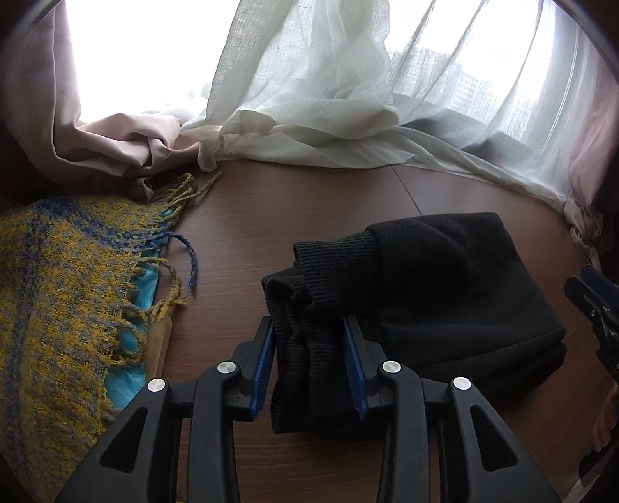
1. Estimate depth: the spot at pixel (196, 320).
Roughly 6.7in from the viewpoint.
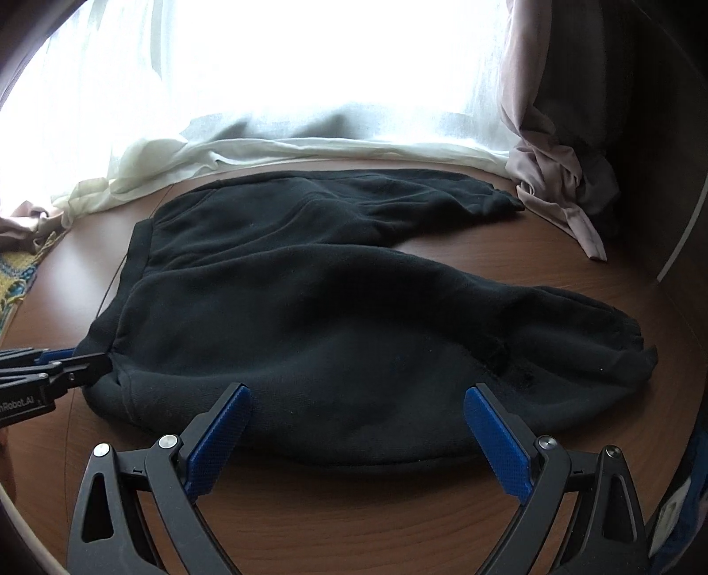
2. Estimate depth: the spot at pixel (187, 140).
Roughly 14.8in from the viewpoint.
